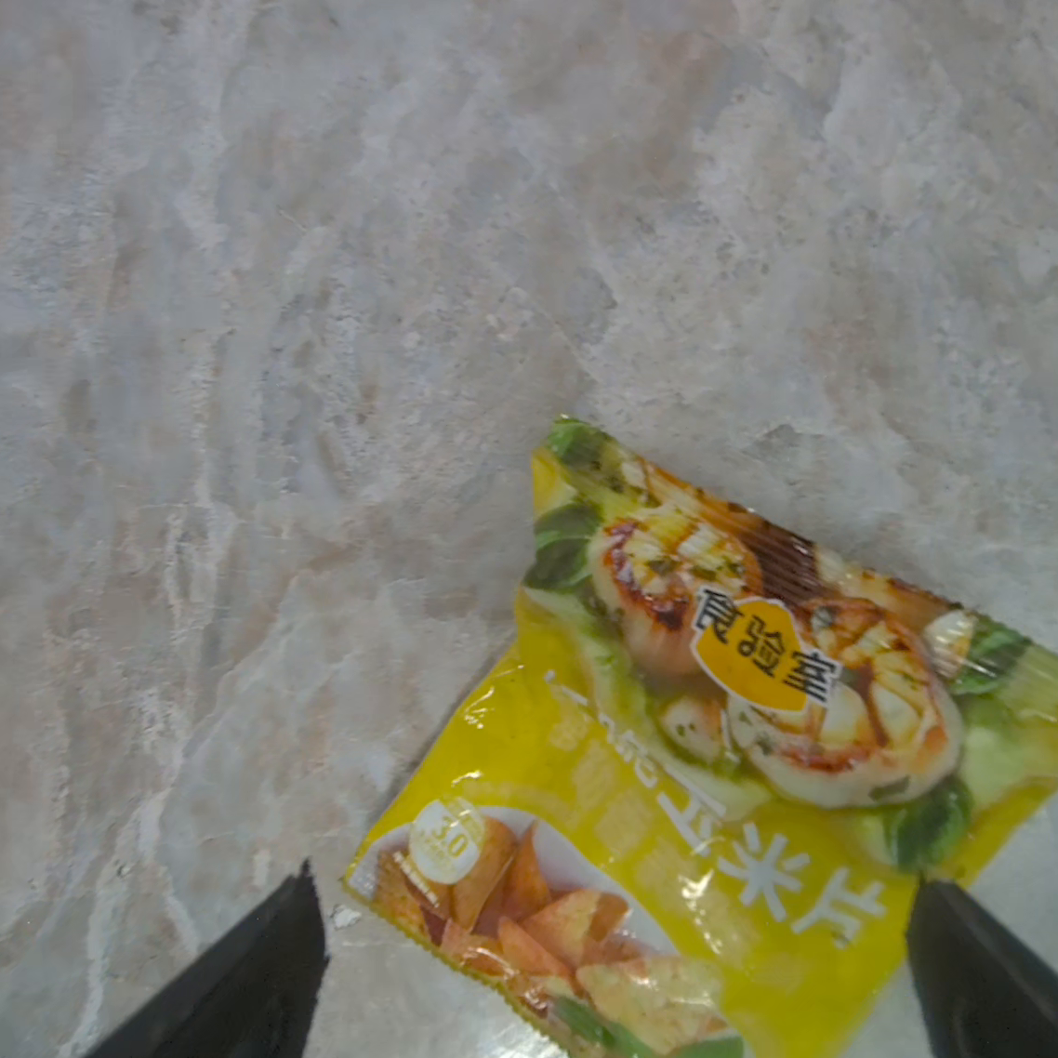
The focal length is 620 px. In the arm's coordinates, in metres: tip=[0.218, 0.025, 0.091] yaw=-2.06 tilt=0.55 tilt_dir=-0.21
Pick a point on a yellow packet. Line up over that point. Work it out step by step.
Yellow packet: pixel (750, 737)
Spot straight below the gripper: (646, 810)
Gap right in the picture ~ 0.022 m
Gap up in the picture ~ 0.018 m
Picture right, in the arm's axes = (cos(yaw), sin(yaw)) = (cos(-2.06), sin(-2.06)) = (-0.470, -0.883)
Picture up, in the arm's axes = (-sin(yaw), cos(yaw)) = (0.883, -0.470)
Move = gap right * picture right + gap up * picture up = 0.022 * (-0.470, -0.883) + 0.018 * (0.883, -0.470) = (0.006, -0.028) m
Goal = tip + move = (0.218, 0.025) + (0.006, -0.028) = (0.224, -0.003) m
Length of the move = sqrt(0.006**2 + (-0.028)**2) = 0.029 m
Lined up already (within 0.02 m)? 0.029 >= 0.02, so no
